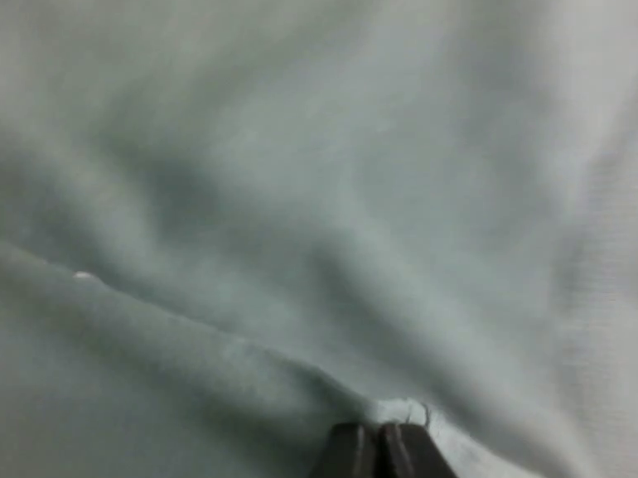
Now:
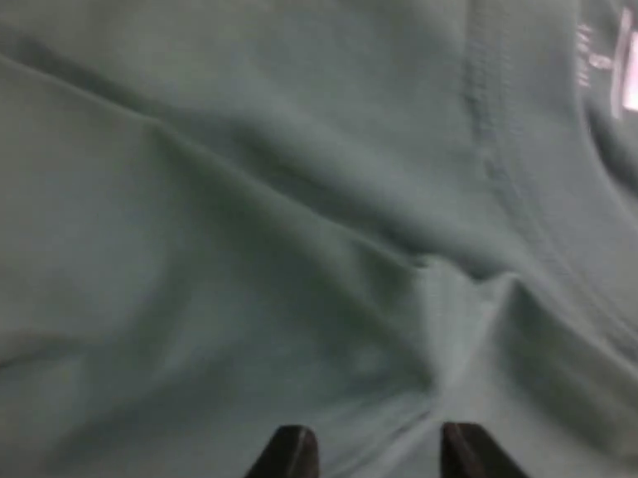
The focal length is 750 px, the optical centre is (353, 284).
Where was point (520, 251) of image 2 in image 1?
[577, 437]
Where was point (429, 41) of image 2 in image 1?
[533, 200]
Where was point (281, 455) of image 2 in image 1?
on the gripper
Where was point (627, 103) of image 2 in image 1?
out of view
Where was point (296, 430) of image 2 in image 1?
on the gripper
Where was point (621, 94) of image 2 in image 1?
out of view
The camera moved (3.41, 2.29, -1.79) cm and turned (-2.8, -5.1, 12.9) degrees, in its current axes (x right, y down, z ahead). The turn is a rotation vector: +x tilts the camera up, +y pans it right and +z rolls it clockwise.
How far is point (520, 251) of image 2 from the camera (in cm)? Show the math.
Same point in image 1: (577, 437)
Lens distortion: small
Without the rotation = (577, 437) rotated by (2.8, 5.1, -12.9) degrees = (675, 341)
Parallax in x = 675 − 520 = 155 px
Pixels from centre = 675 − 353 = 322 px
Depth = (focal length × move right − pixels from centre × move ahead) ÷ parallax = (750 × 3.41 − 322 × (-1.79)) ÷ 155 = (2557.5 − (-576.38)) ÷ 155 = 3133.88 ÷ 155 = 20.2 cm
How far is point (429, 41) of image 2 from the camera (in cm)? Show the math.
Same point in image 1: (533, 200)
Lens distortion: small
Without the rotation = (533, 200) rotated by (2.8, 5.1, -12.9) degrees = (578, 113)
Parallax in x = 578 − 429 = 149 px
Pixels from centre = 578 − 353 = 225 px
Depth = (focal length × move right − pixels from centre × move ahead) ÷ parallax = (750 × 3.41 − 225 × (-1.79)) ÷ 149 = (2557.5 − (-402.75)) ÷ 149 = 2960.25 ÷ 149 = 19.9 cm
